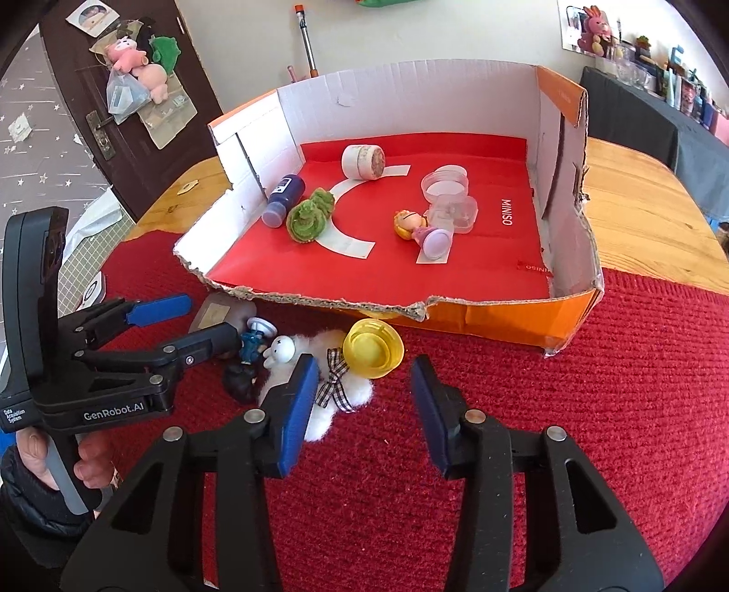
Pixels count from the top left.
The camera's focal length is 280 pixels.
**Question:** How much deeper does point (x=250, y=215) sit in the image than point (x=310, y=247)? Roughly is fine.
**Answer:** Approx. 2 inches

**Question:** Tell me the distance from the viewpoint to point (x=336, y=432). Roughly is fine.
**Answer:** Approx. 5 inches

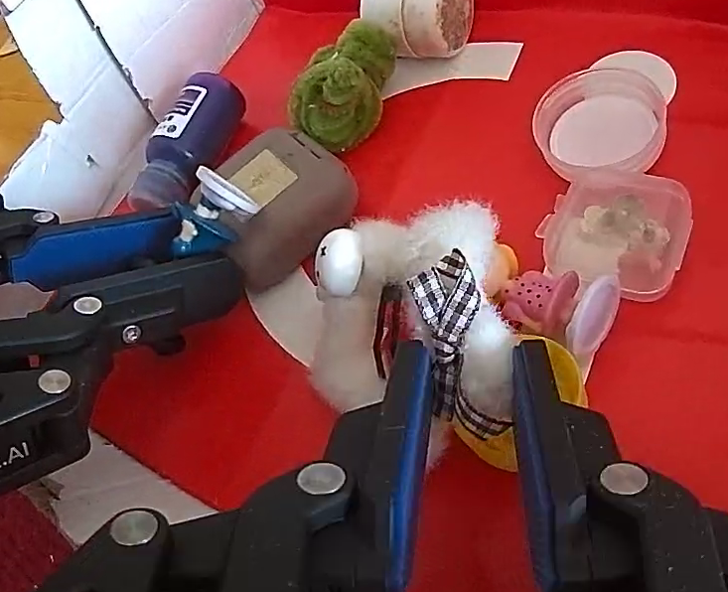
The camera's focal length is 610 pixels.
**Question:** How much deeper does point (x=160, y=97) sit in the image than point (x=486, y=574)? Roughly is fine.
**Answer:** Approx. 5 inches

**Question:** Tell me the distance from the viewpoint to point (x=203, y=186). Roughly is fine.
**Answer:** Approx. 7 inches

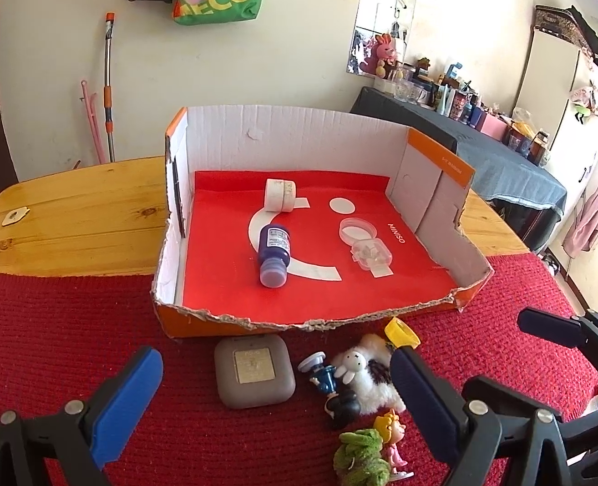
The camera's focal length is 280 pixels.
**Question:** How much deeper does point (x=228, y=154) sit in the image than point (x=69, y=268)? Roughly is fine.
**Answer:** Approx. 4 inches

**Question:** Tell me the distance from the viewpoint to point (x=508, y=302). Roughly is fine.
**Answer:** Approx. 11 inches

